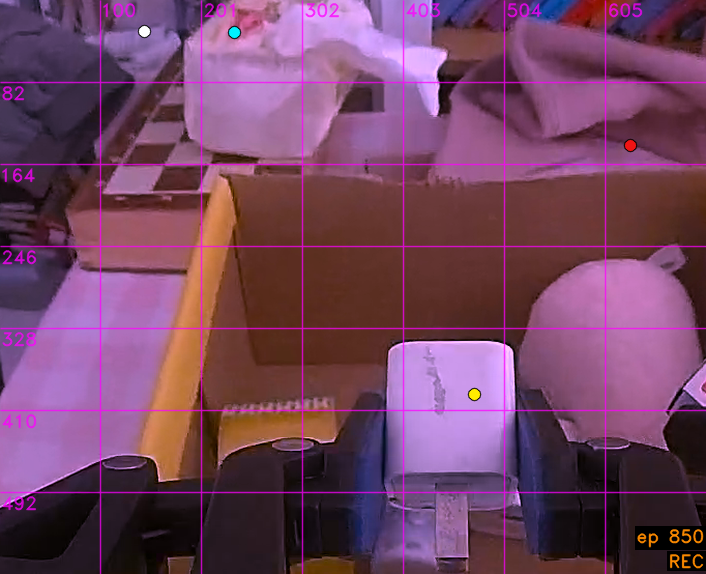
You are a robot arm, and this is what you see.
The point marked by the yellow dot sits 0.140 meters from the camera.
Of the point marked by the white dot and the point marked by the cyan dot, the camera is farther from the point marked by the white dot.
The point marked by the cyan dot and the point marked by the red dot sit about 0.317 meters from each other.
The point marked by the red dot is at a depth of 0.567 meters.
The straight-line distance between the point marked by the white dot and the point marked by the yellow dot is 0.705 meters.
